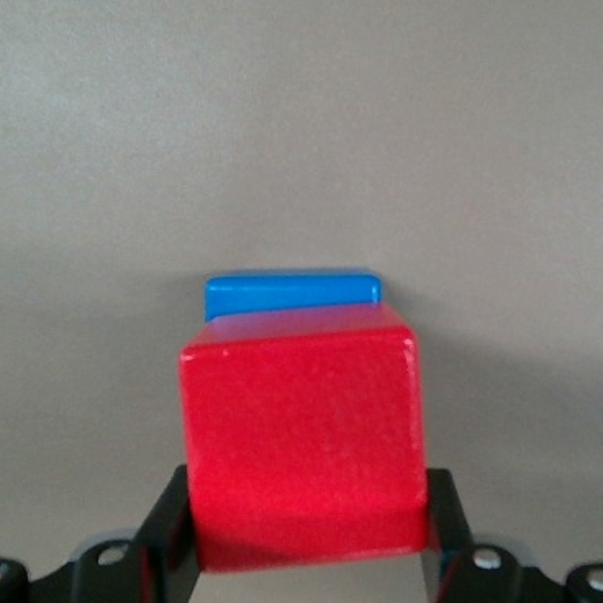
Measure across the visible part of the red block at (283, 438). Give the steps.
Actual span ≈ 4.9 cm
Opposite edges: (187, 446), (421, 427)
Span in pixels = √((421 - 187)² + (446 - 427)²) = 235 px
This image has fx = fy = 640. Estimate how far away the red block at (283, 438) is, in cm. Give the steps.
Depth = focal length × actual span / span in pixels = 640 × 4.9 / 235 = 13.3 cm
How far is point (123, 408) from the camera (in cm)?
22.5
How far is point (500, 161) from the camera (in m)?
0.224
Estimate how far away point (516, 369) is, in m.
0.228
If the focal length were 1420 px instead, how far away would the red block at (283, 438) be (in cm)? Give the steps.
Depth = focal length × actual span / span in pixels = 1420 × 4.9 / 235 = 29.6 cm
